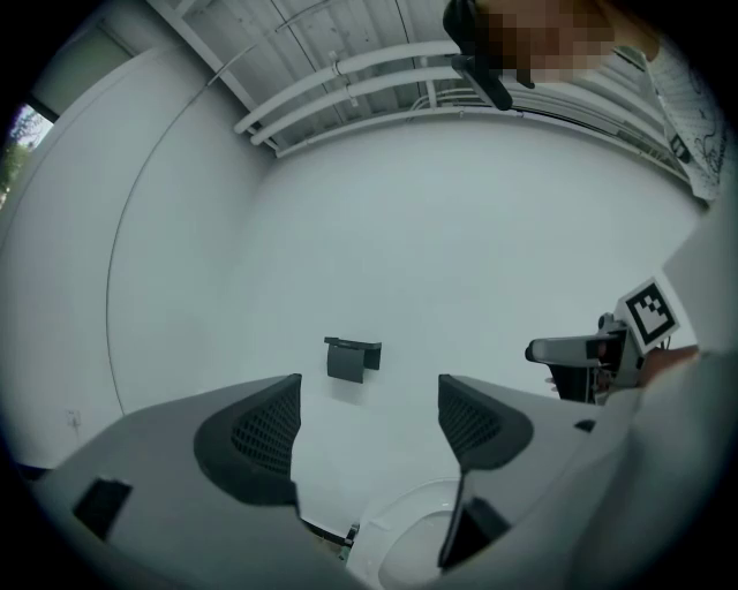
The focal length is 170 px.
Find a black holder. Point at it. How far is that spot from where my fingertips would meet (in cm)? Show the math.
Where the fingertips would meet: pixel (383, 372), depth ~ 11.0 cm
Black holder: pixel (352, 360), depth ~ 51.5 cm
Ahead = object depth - fingertip depth = 51.5 - 11.0 = 40.5 cm
Right of the fingertips ~ -6.8 cm
Down from the fingertips ~ 15.5 cm
Total distance = sqrt(ahead**2 + right**2 + down**2) = sqrt(40.5**2 + (-6.8)**2 + 15.5**2) = 43.9 cm
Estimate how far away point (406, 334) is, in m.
0.583
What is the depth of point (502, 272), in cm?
53.4
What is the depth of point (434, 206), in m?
0.683
